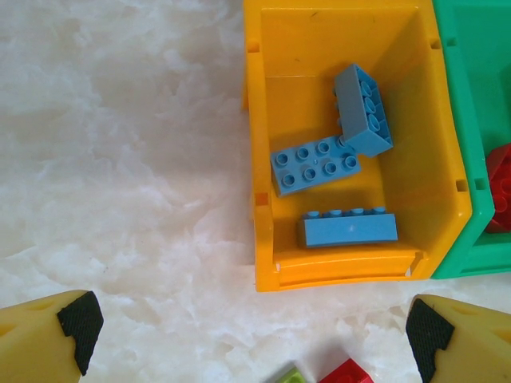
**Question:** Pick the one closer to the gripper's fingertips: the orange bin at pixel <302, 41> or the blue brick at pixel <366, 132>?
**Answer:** blue brick

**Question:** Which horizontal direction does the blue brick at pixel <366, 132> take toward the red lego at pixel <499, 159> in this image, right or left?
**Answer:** right

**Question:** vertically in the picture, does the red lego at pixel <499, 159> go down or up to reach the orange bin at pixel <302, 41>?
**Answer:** up

